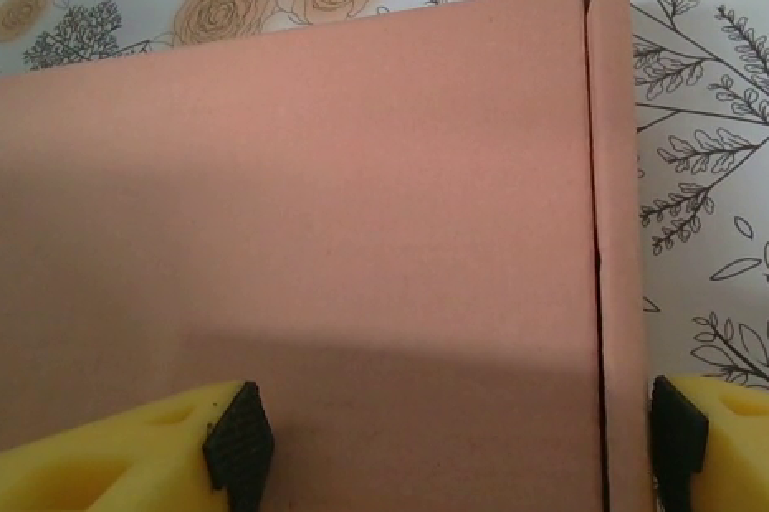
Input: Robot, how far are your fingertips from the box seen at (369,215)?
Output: ~1.3 in
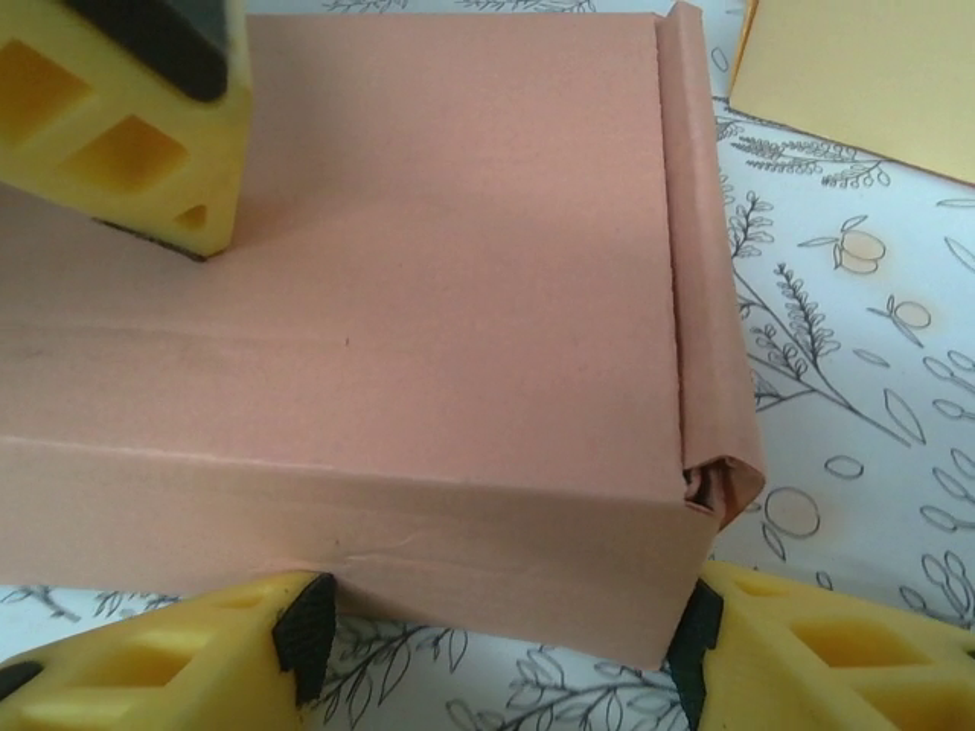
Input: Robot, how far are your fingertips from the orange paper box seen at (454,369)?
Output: ~1.6 in
